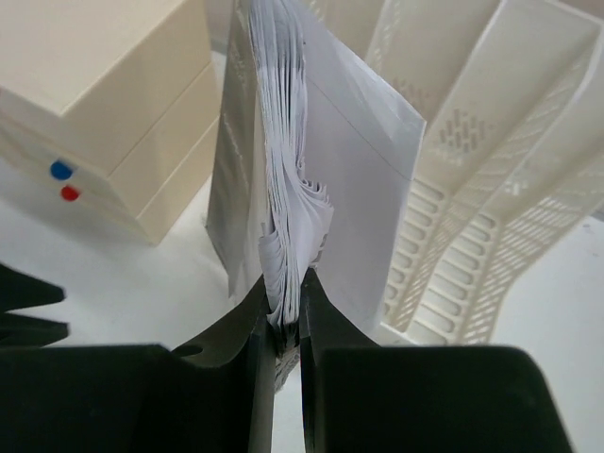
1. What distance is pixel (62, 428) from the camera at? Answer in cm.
~3.0 cm.
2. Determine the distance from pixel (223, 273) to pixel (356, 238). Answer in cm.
~32.4 cm.
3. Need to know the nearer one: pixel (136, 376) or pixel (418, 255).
Pixel (136, 376).
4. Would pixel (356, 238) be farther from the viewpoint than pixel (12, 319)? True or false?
False.
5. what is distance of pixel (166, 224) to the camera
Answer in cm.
~46.2 cm.
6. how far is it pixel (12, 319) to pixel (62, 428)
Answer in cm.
~28.0 cm.
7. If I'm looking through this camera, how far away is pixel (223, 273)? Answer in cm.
~46.2 cm.
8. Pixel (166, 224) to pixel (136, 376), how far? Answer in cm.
~45.7 cm.
